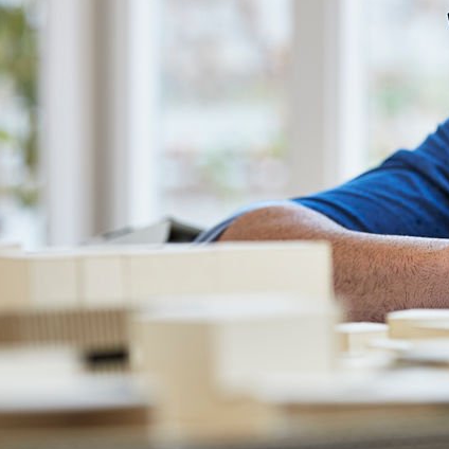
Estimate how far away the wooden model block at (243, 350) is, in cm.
102.9
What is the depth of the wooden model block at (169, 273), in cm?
128.0
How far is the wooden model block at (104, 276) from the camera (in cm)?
126.8
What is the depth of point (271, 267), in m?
1.30
